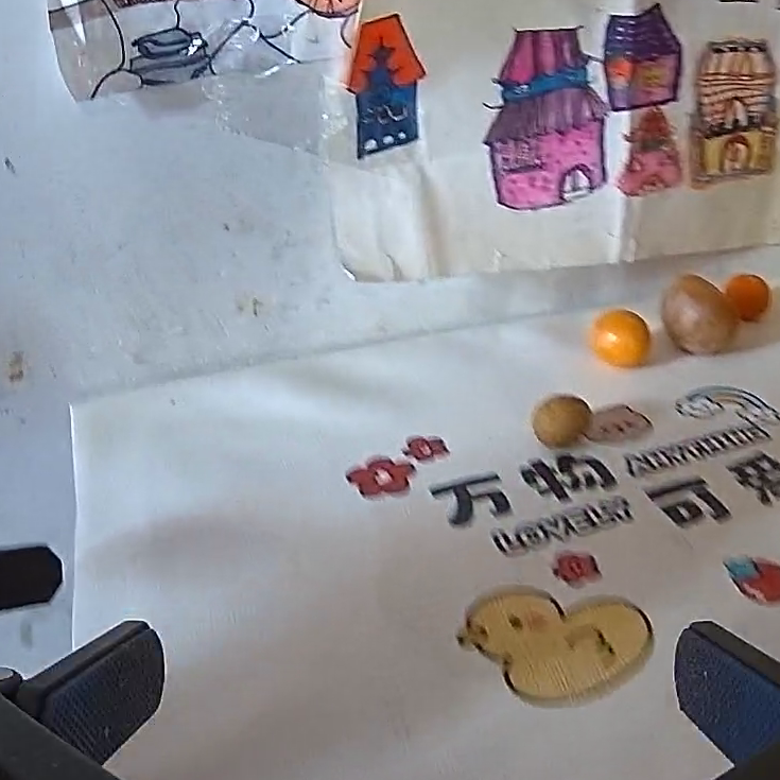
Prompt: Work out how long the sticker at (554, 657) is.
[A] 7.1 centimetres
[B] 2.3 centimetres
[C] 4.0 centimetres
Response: A

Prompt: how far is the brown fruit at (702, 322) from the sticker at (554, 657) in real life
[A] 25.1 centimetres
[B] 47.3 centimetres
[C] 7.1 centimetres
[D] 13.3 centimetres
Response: A

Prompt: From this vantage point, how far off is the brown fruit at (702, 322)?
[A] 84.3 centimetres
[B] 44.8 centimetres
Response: B

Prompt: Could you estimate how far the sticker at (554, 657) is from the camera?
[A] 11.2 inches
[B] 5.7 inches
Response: A

